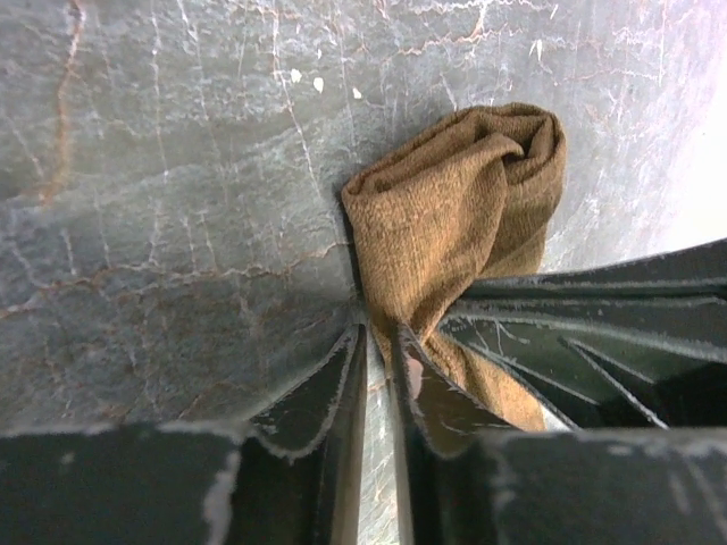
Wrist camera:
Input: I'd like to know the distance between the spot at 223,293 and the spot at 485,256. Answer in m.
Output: Measured point to point, the spot at 223,293 and the spot at 485,256 are 0.078 meters apart.
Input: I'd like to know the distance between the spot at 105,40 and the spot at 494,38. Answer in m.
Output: Measured point to point, the spot at 105,40 and the spot at 494,38 are 0.131 meters apart.
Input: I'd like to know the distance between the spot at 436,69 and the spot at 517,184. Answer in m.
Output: Measured point to point, the spot at 436,69 and the spot at 517,184 are 0.043 meters apart.
